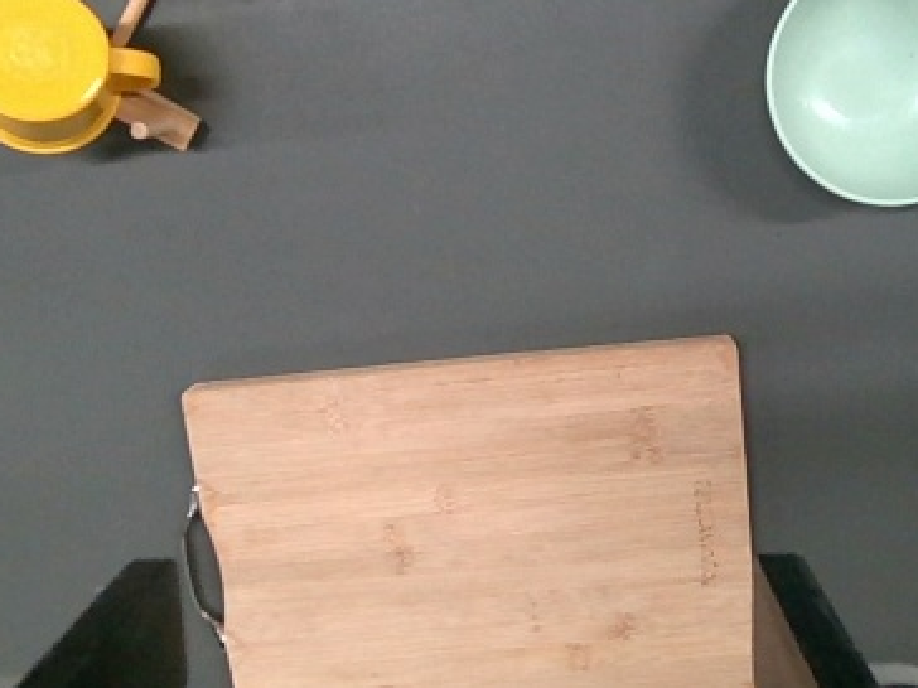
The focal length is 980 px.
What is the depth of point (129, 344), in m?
0.591
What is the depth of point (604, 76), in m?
0.556
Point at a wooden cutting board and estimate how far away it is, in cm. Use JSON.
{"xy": [482, 540], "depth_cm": 59.3}
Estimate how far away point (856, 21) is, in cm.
53.0
